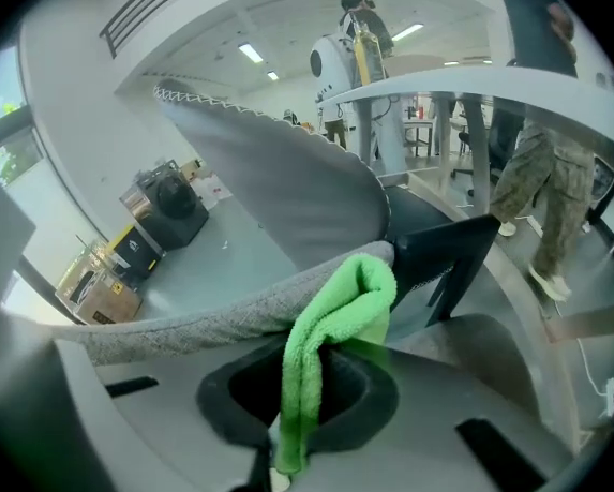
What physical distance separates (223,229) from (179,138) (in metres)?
2.47

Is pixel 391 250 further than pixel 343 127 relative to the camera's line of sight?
No

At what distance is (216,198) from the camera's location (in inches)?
90.28

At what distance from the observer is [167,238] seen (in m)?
1.44

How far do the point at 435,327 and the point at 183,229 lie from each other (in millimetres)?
2058

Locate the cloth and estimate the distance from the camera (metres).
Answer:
[340,301], 0.091 metres

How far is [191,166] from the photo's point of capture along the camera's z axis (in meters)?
2.52

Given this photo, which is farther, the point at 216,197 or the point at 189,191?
the point at 216,197

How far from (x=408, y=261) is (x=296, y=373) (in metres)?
0.11

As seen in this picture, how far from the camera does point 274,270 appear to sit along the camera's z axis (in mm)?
1015

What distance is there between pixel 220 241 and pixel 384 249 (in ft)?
5.17

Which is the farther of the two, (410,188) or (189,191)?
(189,191)

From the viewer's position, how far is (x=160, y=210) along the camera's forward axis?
123.9cm

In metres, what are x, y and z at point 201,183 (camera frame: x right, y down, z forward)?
(-1.533, -0.930, 2.038)

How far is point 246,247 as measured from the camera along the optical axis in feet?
4.13

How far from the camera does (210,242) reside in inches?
57.15

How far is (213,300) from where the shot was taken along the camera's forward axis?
93.5cm

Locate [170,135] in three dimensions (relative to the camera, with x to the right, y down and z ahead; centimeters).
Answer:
(-241.0, -202.2, 202.8)
